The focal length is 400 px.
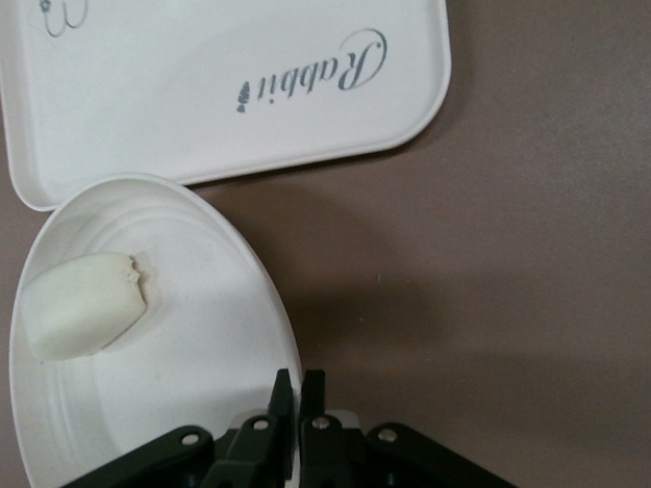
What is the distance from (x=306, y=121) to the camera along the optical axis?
21.1 cm

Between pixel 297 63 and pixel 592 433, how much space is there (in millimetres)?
223

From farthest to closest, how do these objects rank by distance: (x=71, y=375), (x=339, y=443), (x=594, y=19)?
(x=71, y=375), (x=594, y=19), (x=339, y=443)

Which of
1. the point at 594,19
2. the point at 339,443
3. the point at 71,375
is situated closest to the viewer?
the point at 339,443

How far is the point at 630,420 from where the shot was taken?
16.5 centimetres

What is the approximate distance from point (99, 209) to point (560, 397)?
22.8cm

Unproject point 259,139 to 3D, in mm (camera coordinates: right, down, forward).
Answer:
(-36, -57, 222)

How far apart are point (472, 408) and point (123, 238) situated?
0.618ft

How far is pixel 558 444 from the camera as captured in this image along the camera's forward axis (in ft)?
0.577

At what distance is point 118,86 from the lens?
0.858 feet

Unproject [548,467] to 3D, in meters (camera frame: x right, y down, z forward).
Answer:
(0.100, 0.100, 0.178)

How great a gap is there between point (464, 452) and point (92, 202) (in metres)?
0.212

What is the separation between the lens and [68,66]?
279 mm

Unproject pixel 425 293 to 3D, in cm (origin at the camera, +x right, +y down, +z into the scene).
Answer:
(4.9, 2.4, 19.5)

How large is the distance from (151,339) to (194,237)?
60 millimetres

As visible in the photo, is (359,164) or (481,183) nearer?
(481,183)

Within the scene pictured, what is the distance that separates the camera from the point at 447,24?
0.180 meters

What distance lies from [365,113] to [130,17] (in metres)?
0.173

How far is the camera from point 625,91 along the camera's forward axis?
161 mm

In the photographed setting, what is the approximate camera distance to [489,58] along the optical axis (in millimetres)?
180

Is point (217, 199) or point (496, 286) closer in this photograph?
point (496, 286)

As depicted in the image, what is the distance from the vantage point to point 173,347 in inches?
7.80
